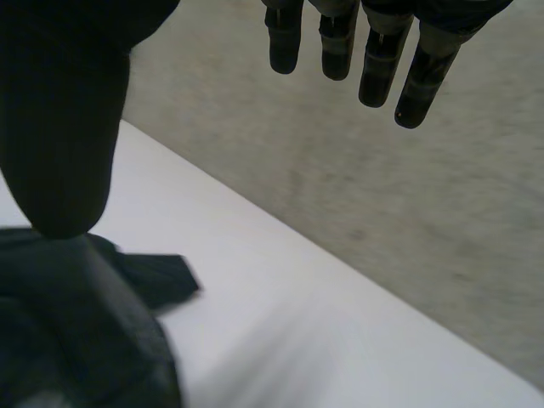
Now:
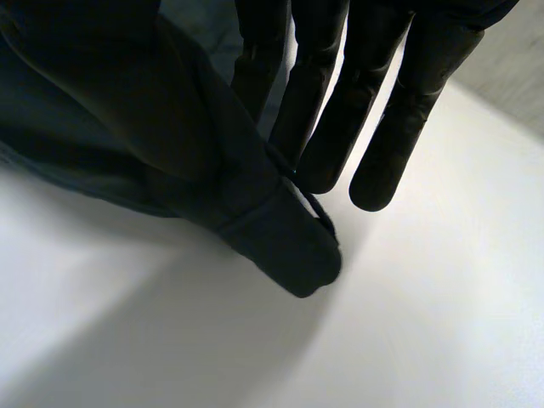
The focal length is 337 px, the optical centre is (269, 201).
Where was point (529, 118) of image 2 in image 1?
[472, 335]
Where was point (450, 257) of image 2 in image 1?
out of view
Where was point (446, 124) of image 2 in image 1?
[403, 373]
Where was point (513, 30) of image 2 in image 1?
[440, 266]
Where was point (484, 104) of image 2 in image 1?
[431, 321]
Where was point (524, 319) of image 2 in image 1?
out of view
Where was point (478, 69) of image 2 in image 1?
[420, 292]
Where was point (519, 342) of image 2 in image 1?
out of view
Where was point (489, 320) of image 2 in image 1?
out of view
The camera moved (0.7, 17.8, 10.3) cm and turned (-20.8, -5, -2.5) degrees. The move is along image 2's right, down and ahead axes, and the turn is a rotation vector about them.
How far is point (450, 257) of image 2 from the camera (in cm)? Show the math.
Match in image 1: out of view, so can't triangulate
Depth by eye ≈ 29.1 cm
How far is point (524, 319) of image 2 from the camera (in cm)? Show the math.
Match in image 1: out of view, so can't triangulate
Depth by eye ≈ 28.4 cm
